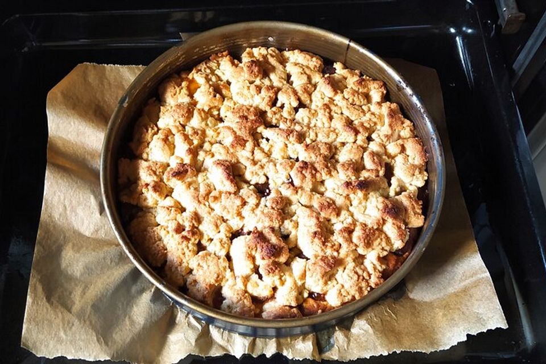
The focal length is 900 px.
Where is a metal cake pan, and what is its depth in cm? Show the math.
Location: (236, 47)
Opposite edges: (123, 98), (438, 212)
Size in the image = sqrt((438 - 123)^2 + (212 - 98)^2) = 335 px
Actual size ≈ 27.2 cm
Distance = focal length * actual size / size in the image = 900 * 27.2 / 335 = 73.1 cm
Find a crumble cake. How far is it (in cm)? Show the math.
Location: (273, 183)
Opposite edges: (118, 172), (416, 193)
Size in the image = sqrt((416 - 118)^2 + (193 - 172)^2) = 299 px
Actual size ≈ 23.4 cm
Distance = focal length * actual size / size in the image = 900 * 23.4 / 299 = 70.4 cm
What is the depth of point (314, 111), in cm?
73.5
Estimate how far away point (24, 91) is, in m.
0.819
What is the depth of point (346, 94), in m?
0.745
